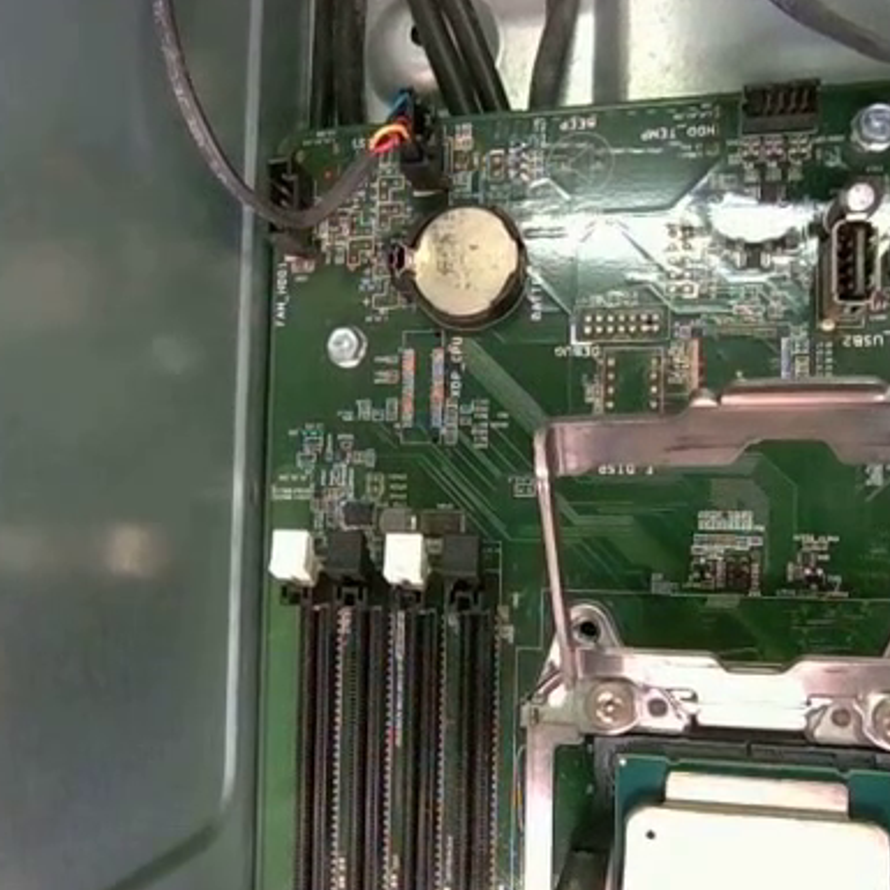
- please estimate depth for the coin battery
[millimeters] Return JSON.
- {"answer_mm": 165}
- How wide is the coin battery, for grasping purposes? [millimeters] Return JSON.
- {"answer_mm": 25}
